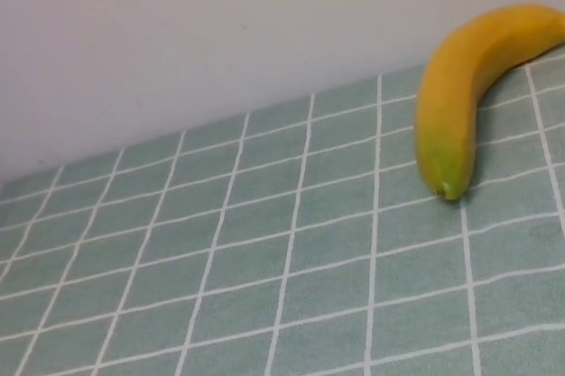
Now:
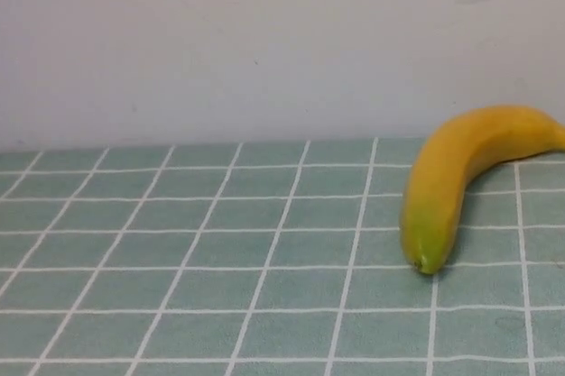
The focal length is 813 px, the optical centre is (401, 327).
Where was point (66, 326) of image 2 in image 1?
[115, 328]
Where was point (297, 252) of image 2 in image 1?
[320, 208]
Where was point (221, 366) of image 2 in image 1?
[267, 335]
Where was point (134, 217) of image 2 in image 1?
[159, 210]
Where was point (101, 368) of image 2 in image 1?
[154, 361]
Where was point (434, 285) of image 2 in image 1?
[462, 210]
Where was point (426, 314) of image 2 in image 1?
[458, 241]
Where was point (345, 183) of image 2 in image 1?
[356, 128]
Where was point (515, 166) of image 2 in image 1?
[526, 69]
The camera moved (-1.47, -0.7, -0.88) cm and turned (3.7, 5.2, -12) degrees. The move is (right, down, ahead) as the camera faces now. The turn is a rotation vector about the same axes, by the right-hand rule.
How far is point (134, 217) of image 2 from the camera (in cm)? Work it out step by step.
Same point in image 1: (159, 210)
Lens distortion: small
Corrected for the turn = (159, 210) rotated by (-3.7, -5.2, 12) degrees = (105, 204)
Shift in x = 105 - 134 = -29 px
Pixels from centre = 105 - 401 = -296 px
Depth = (focal length * move right - pixels from centre * move ahead) / shift = (813 * (-1.47) - (-296) * (-0.88)) / (-29) = (-1195.11 - 260.48) / (-29) = -1455.59 / (-29) = 50.2 cm
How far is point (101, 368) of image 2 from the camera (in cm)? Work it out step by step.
Same point in image 1: (154, 361)
Lens distortion: small
Corrected for the turn = (154, 361) rotated by (-3.7, -5.2, 12) degrees = (63, 353)
Shift in x = 63 - 101 = -38 px
Pixels from centre = 63 - 401 = -338 px
Depth = (focal length * move right - pixels from centre * move ahead) / shift = (813 * (-1.47) - (-338) * (-0.88)) / (-38) = (-1195.11 - 297.44) / (-38) = -1492.55 / (-38) = 39.3 cm
